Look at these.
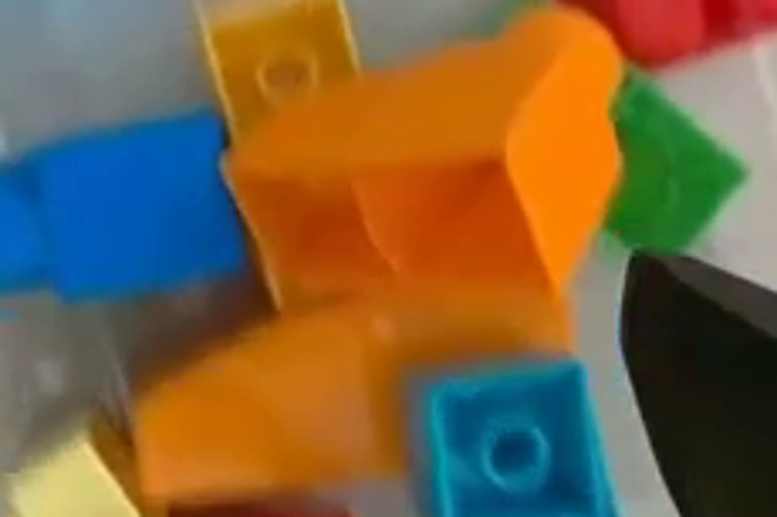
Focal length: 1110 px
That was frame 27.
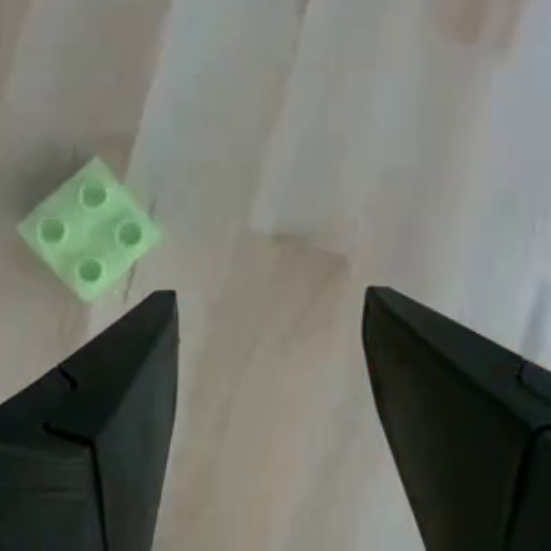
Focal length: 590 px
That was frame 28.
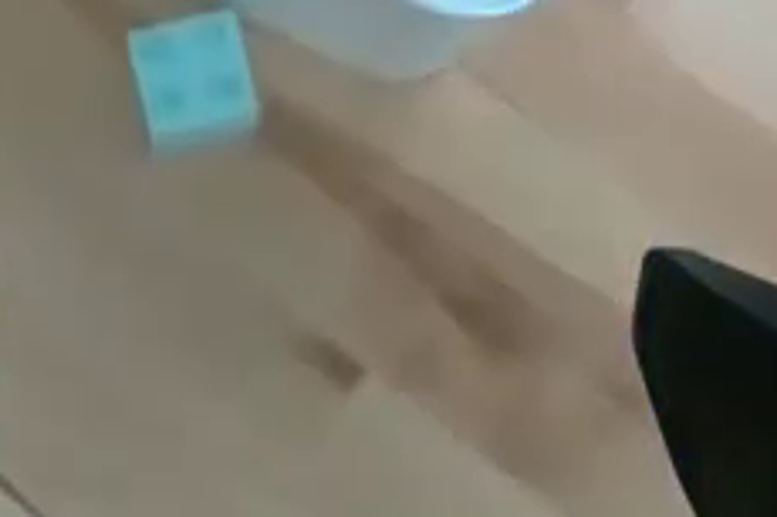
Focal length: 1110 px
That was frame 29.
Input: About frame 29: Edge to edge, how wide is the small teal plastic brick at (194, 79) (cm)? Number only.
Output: 3.3
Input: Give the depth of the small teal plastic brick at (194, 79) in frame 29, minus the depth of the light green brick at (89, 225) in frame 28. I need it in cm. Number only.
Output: 13.2
